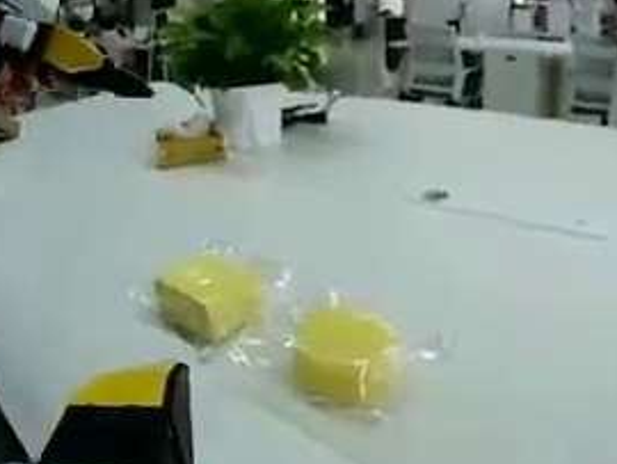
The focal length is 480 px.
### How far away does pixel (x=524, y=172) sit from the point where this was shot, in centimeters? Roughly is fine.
74 cm

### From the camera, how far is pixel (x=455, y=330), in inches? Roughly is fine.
16 in

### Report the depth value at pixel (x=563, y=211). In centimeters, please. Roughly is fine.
59 cm

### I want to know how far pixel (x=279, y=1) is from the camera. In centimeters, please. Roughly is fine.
85 cm

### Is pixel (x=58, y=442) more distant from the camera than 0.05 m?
yes

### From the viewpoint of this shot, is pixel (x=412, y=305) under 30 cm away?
no

